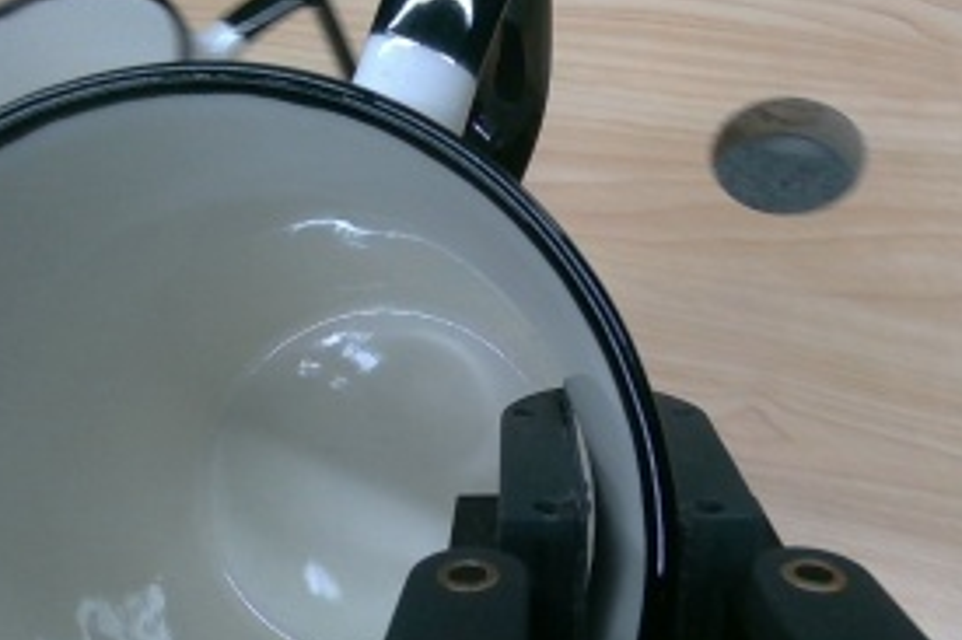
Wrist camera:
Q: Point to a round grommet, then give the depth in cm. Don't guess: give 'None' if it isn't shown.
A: (788, 155), 25.6 cm
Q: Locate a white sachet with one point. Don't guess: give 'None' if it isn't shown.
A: None
